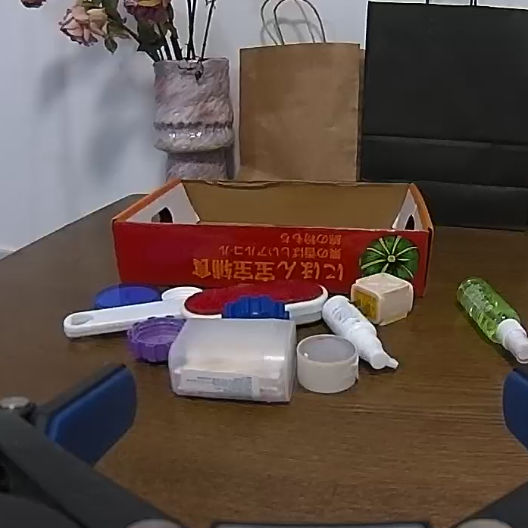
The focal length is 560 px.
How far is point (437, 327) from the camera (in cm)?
49.9
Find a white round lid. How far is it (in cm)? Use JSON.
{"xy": [326, 362], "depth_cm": 39.0}
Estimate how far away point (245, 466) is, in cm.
31.6
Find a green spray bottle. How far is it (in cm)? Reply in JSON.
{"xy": [495, 319], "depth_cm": 46.0}
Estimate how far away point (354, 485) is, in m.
0.300
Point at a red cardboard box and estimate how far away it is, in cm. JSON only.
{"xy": [272, 262], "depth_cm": 56.3}
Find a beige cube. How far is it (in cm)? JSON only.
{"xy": [382, 298], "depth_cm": 49.4}
